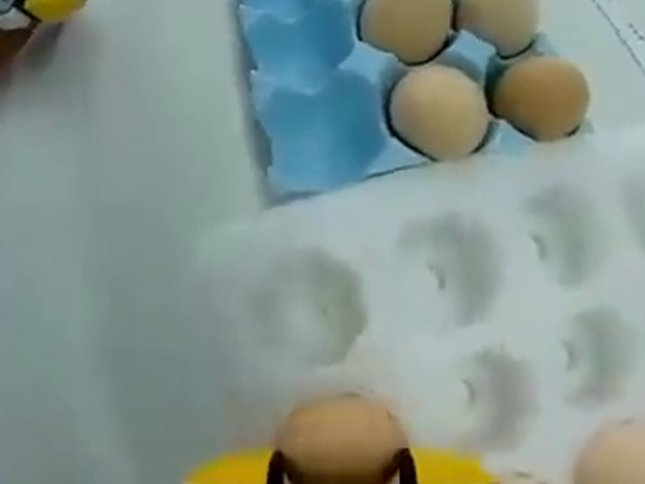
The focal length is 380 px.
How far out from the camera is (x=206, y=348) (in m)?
0.163

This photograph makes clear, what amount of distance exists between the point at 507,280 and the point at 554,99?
78 millimetres

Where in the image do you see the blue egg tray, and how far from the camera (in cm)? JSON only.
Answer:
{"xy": [301, 83], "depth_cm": 15.9}

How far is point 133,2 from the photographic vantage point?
229 millimetres

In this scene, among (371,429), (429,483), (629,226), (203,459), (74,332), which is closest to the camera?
(429,483)

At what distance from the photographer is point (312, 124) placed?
15.4cm

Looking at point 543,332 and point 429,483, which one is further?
point 543,332

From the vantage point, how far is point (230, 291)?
0.449 ft

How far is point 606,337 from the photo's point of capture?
11.6 centimetres

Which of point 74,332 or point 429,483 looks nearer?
point 429,483

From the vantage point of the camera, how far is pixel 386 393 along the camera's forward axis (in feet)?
0.396

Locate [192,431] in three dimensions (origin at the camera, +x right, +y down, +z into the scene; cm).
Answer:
(-6.3, 8.7, 15.5)

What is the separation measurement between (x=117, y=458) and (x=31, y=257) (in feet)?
0.434

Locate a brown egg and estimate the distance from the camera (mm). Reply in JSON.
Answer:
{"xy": [339, 447], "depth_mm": 95}

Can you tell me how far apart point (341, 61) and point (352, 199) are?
2.66 inches

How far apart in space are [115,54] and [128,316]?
18.2 centimetres

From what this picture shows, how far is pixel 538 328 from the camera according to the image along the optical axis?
12.0 centimetres

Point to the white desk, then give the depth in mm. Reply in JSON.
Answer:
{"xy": [86, 282], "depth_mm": 178}

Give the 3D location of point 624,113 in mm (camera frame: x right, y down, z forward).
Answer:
(179, -84, 165)

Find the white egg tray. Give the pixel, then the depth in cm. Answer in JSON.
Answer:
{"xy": [481, 302], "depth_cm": 12.5}

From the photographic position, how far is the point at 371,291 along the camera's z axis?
130 millimetres
